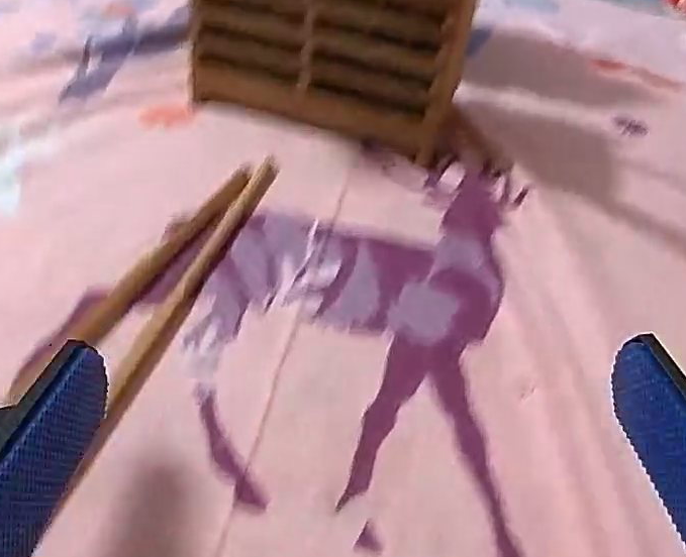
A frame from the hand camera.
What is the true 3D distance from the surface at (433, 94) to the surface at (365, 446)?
around 6.9 inches
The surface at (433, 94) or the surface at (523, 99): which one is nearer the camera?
the surface at (433, 94)
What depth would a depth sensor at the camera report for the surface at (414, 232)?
around 10.6 inches
